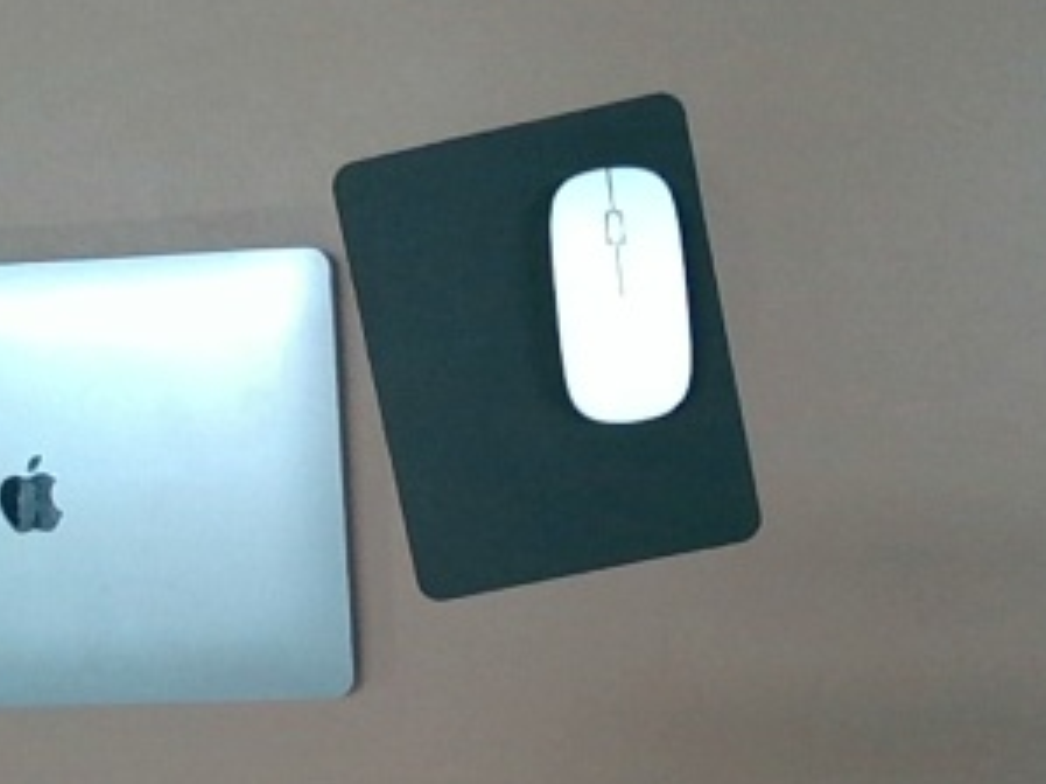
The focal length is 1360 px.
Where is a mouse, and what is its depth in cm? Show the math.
Location: (620, 295)
Edges: (609, 170), (634, 421)
Size in the image = √((634 − 609)² + (421 − 170)²) = 252 px
True size ≈ 11.1 cm
Depth = focal length × true size / size in the image = 1360 × 11.1 / 252 = 59.9 cm
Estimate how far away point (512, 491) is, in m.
0.642
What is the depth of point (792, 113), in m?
0.612
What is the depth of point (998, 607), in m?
0.636
